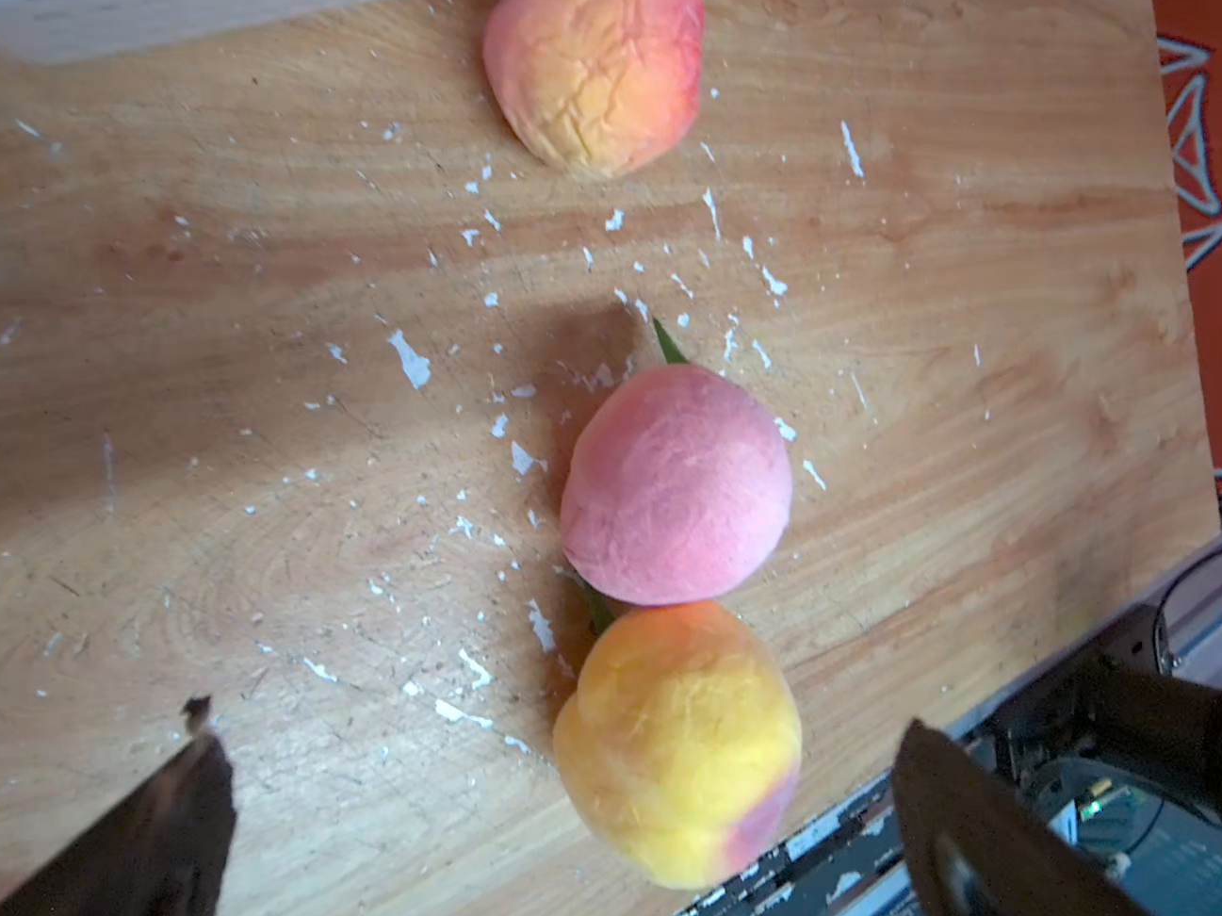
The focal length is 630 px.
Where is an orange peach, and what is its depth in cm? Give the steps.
Location: (591, 47)
Edges: (501, 109), (702, 8)
Apparent size = √((702 − 501)² + (109 − 8)²) = 225 px
Actual size ≈ 6.9 cm
Depth = focal length × actual size ÷ apparent size = 630 × 6.9 ÷ 225 = 19.3 cm
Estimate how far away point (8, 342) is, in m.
0.17
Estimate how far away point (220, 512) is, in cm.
19.3
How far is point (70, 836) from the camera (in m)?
0.17
